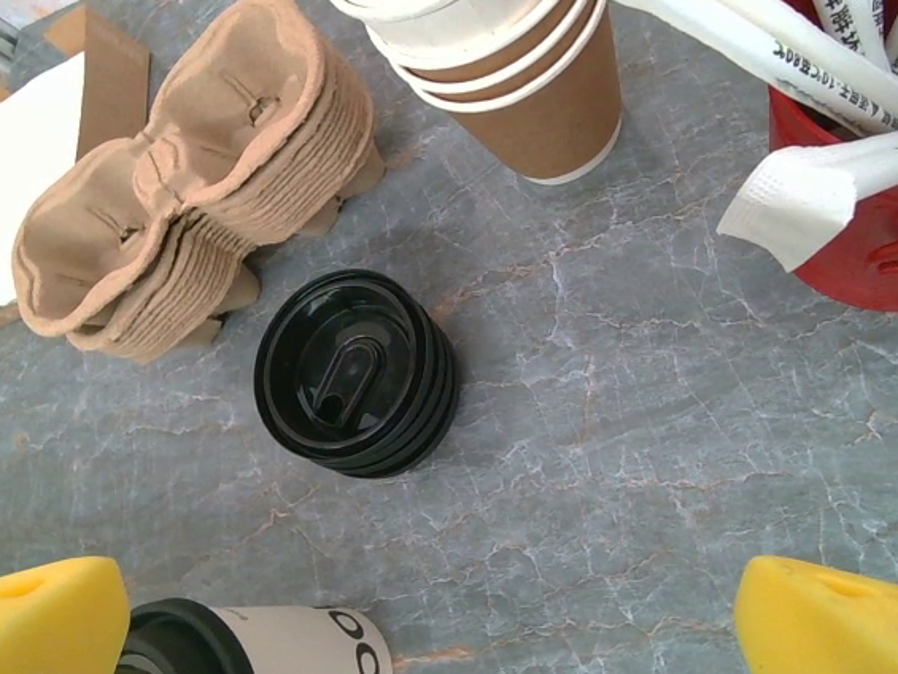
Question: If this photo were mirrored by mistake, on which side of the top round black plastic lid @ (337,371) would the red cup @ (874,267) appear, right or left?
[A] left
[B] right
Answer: [A] left

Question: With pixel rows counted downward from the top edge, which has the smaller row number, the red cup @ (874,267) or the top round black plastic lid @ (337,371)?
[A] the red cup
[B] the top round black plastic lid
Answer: [A] the red cup

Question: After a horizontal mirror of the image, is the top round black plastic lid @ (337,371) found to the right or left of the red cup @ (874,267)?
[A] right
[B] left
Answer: [A] right

